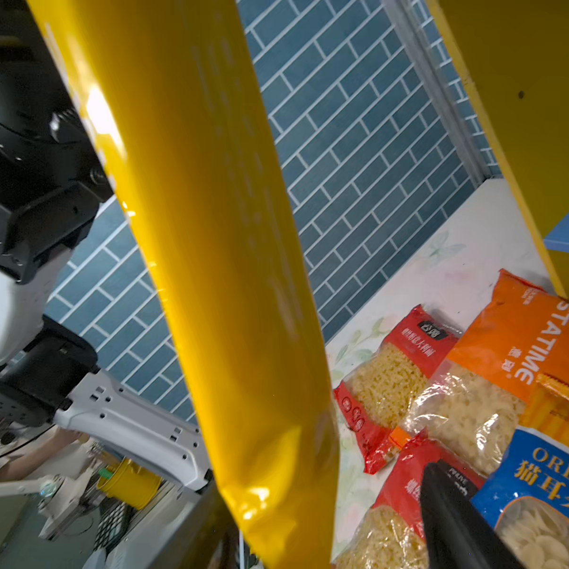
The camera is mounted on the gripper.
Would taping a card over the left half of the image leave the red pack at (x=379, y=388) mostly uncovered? yes
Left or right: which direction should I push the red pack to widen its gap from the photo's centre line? right
